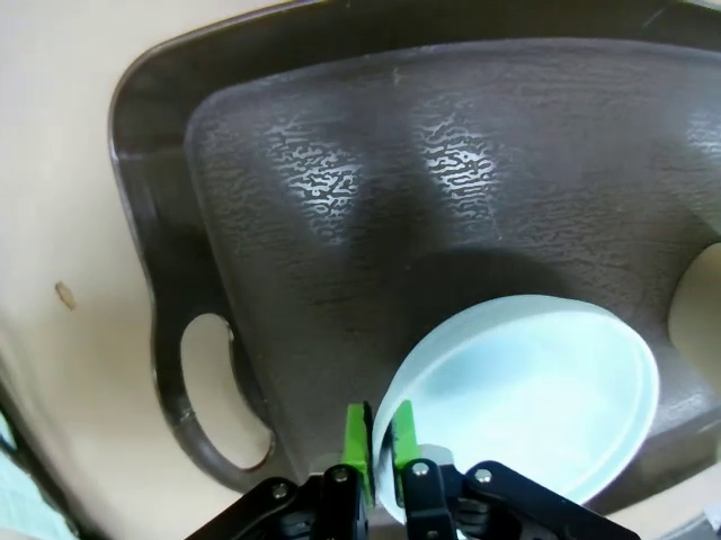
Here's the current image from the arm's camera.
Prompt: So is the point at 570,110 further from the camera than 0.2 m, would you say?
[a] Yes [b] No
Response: b

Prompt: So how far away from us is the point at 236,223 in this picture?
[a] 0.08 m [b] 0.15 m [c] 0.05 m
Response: b

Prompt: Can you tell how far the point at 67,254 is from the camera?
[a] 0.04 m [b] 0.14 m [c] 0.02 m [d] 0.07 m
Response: b

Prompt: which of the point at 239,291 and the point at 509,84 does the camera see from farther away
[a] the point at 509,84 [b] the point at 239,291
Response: b

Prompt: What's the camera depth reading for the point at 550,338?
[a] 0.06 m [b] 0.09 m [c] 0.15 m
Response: c

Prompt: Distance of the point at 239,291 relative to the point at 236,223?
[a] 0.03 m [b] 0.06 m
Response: a

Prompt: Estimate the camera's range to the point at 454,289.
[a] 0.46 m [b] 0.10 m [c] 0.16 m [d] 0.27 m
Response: c

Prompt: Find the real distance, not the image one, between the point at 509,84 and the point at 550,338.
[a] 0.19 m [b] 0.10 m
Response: b

